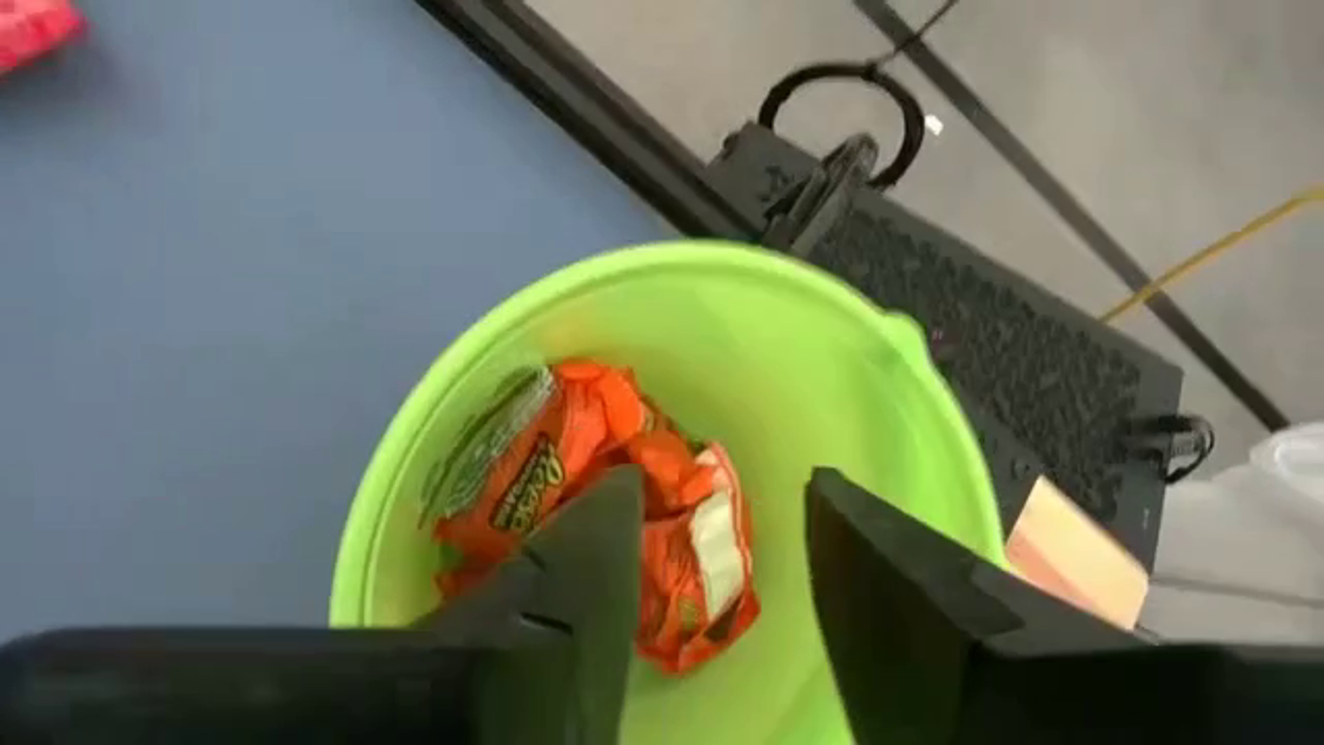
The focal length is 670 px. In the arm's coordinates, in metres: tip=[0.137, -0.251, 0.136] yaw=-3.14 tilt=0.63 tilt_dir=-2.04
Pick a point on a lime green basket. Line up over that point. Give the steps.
Lime green basket: at (789, 371)
Going straight down, the gripper lands at: (574, 500)
Error right in the image ~ 0.043 m
Error up in the image ~ 0.035 m
Image right, in the arm's axes = (cos(yaw), sin(yaw)) = (cos(-3.14), sin(-3.14)) = (-1.000, -0.002)
Image up, in the arm's axes = (-sin(yaw), cos(yaw)) = (0.002, -1.000)
Move = error right * image right + error up * image up = 0.043 * (-1.000, -0.002) + 0.035 * (0.002, -1.000) = (-0.043, -0.035) m
Goal = tip + move = (0.137, -0.251) + (-0.043, -0.035) = (0.094, -0.286) m
Distance to move = sqrt((-0.043)**2 + (-0.035)**2) = 0.055 m
Lined up before the move (within 0.02 m)? 0.055 >= 0.02, so no
